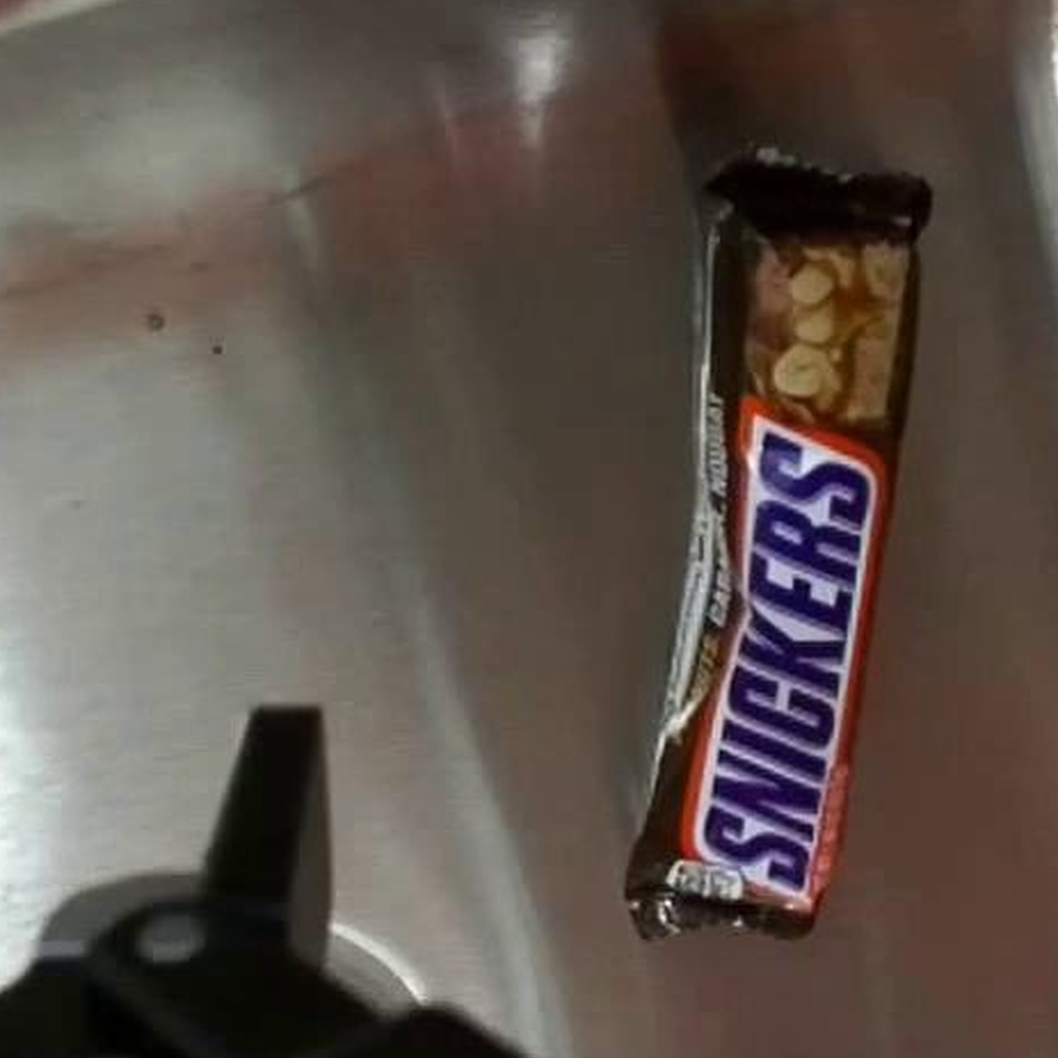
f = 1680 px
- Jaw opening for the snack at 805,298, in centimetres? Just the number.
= 3.0
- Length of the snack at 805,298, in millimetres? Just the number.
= 126
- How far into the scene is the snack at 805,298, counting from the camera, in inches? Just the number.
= 10.2
